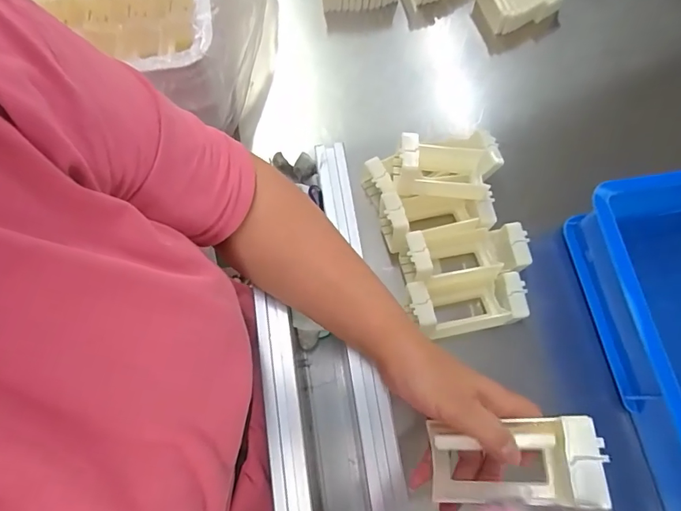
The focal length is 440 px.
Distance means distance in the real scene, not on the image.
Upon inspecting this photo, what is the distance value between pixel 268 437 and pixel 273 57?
541 mm

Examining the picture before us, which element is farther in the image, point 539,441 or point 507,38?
point 507,38

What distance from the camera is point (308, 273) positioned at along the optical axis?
0.325 m

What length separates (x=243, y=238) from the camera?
33.0 centimetres

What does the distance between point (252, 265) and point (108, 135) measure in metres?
0.153

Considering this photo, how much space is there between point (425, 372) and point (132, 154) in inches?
8.52

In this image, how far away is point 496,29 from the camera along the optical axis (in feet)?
2.089

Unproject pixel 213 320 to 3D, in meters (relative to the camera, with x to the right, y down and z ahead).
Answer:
(-0.074, 0.038, 0.258)

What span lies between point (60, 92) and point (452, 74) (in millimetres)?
572

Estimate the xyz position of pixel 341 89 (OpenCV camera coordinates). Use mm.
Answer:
(0, -250, 667)

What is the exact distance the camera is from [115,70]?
0.770ft

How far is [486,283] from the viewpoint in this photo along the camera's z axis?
0.498m

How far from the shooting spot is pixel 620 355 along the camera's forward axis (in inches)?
19.83

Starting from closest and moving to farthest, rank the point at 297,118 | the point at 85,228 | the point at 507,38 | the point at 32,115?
the point at 32,115 → the point at 85,228 → the point at 507,38 → the point at 297,118

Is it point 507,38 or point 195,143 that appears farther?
point 507,38

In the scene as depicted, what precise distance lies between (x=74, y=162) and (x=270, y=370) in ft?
0.772

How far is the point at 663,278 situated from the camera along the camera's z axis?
0.553 metres

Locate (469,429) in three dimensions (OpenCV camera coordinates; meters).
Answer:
(0.079, 0.107, 0.274)

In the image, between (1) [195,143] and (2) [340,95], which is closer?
(1) [195,143]

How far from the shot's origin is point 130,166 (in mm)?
227

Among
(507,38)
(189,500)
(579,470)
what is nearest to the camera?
(189,500)

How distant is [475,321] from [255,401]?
24.7 cm

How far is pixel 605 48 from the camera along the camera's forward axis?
57.51 inches
